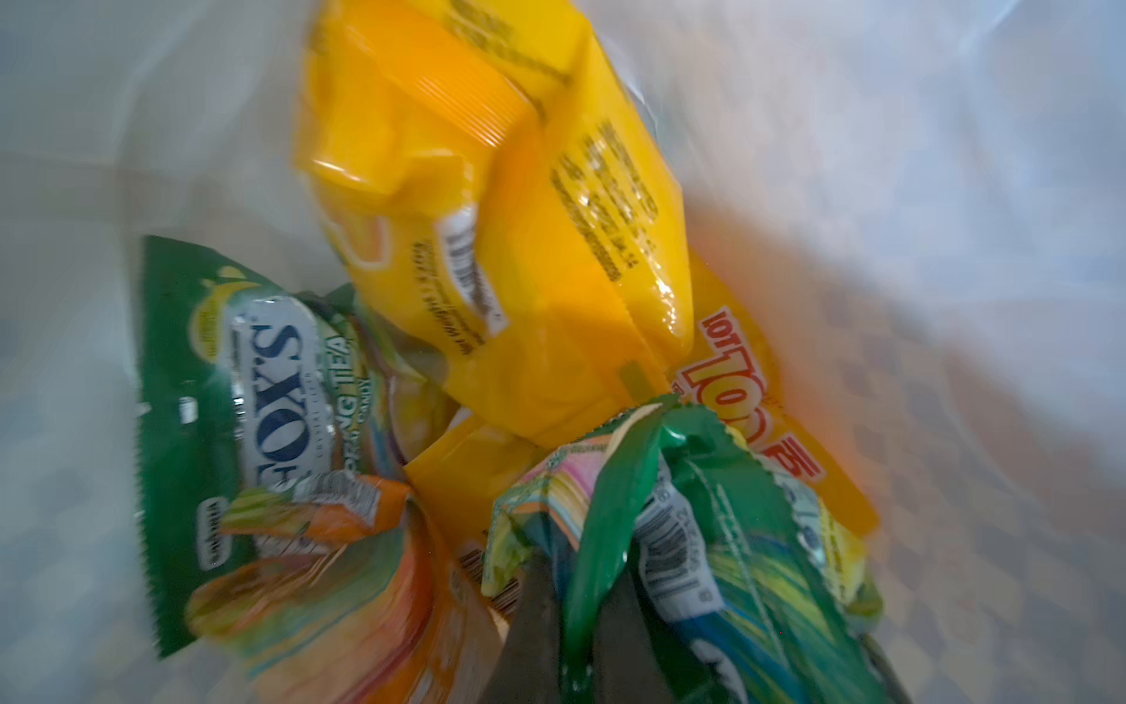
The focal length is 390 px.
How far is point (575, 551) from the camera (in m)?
0.07
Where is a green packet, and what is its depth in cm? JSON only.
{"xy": [260, 382], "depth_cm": 16.4}
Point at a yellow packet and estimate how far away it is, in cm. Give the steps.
Location: (525, 280)
Endpoints: (351, 275), (638, 117)
Size in pixels = √((638 − 351)² + (275 − 117)²) = 328 px
True size ≈ 9.2 cm
Distance = focal length × true size / size in pixels = 390 × 9.2 / 328 = 10.9 cm
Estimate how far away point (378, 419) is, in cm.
16.8
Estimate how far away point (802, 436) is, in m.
0.14
